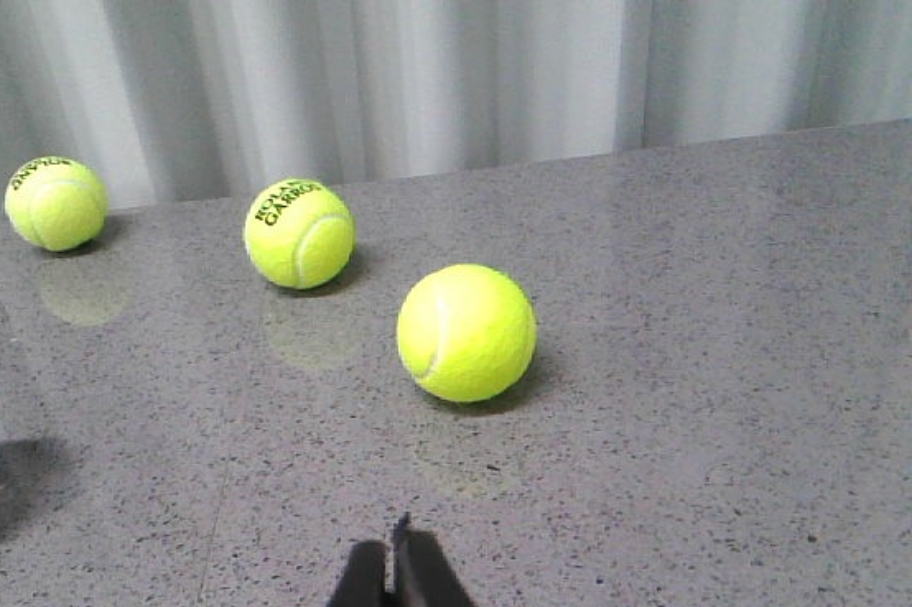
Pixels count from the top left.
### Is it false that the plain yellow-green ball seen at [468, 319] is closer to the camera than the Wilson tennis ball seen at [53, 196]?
no

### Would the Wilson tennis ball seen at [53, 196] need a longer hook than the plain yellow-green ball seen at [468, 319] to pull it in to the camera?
yes

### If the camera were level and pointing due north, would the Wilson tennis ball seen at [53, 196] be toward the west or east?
west

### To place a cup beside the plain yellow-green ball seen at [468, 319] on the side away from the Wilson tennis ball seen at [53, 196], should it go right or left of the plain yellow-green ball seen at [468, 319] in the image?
right

